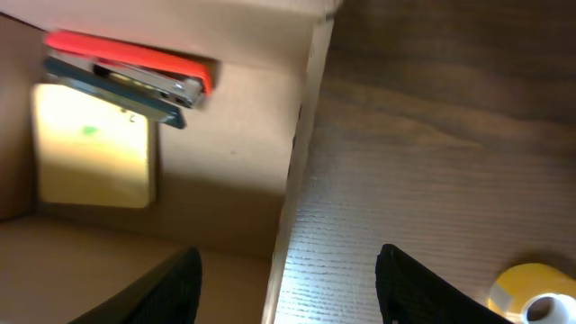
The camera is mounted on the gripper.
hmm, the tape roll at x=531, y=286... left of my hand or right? right
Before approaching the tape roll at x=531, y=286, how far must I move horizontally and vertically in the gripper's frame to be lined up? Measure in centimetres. 15.4 cm right / 7.6 cm down
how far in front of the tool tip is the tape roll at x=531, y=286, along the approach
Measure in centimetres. 6.1 cm
